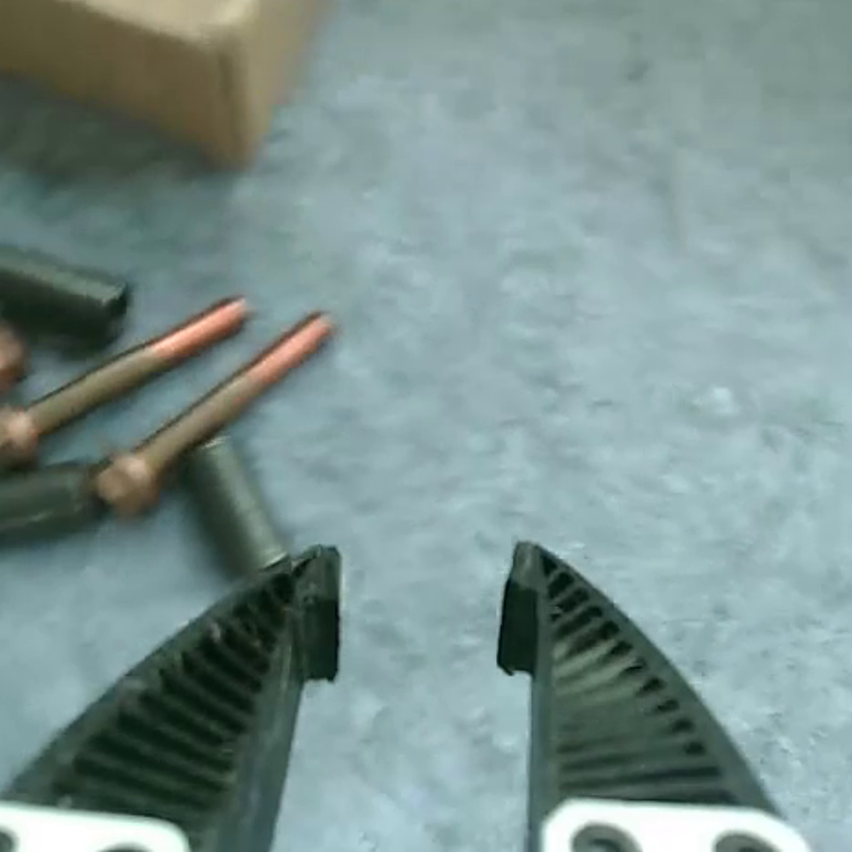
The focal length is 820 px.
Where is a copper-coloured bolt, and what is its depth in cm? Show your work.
Position in the image: (129, 480)
Edges: (108, 504), (299, 322)
Size in the image = sqrt((299 - 108)^2 + (504 - 322)^2) = 264 px
Actual size ≈ 6.8 cm
Distance from the camera = focal length * actual size / size in the image = 820 * 6.8 / 264 = 21.1 cm
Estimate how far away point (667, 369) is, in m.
0.24
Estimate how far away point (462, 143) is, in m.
0.25
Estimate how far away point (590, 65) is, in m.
0.26
